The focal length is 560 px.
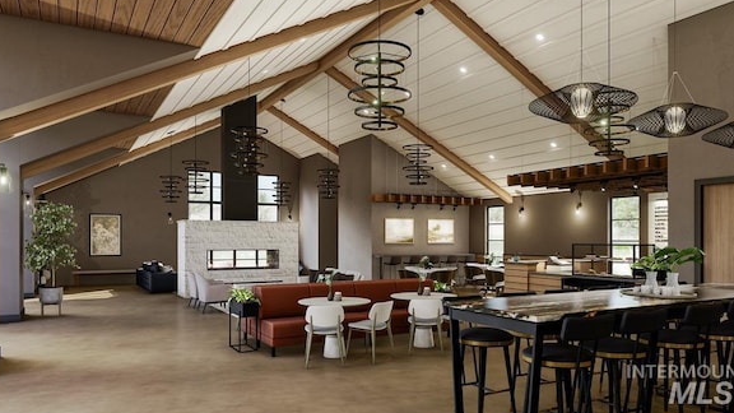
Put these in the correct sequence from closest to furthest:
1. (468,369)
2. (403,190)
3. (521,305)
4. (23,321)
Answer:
(521,305) → (468,369) → (23,321) → (403,190)

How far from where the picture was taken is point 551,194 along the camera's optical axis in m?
14.3

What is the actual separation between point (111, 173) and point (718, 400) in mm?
15944

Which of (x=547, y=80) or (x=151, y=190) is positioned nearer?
(x=547, y=80)

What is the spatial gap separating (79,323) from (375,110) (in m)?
6.40

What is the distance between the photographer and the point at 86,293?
1364 cm

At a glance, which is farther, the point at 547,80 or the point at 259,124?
the point at 259,124

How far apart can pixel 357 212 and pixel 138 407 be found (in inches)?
450

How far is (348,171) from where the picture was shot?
16.4 m

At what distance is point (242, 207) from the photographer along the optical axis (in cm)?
1346

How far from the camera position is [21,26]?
17.8 ft

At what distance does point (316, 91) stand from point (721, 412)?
36.4 feet

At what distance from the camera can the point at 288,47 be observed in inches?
354

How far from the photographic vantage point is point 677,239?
7487 millimetres

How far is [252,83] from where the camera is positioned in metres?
11.2

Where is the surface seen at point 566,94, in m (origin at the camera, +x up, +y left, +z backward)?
(0.88, -1.58, -4.42)

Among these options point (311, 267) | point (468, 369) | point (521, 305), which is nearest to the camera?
point (521, 305)

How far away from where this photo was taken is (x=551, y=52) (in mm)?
9263

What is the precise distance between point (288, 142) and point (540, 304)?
15.1 m

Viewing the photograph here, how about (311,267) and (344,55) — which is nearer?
(344,55)

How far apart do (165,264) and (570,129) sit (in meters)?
12.1

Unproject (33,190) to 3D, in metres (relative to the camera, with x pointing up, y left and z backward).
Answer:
(0.36, 7.64, -12.98)

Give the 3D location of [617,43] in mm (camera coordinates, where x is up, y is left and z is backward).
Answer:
(2458, -3791, -8445)
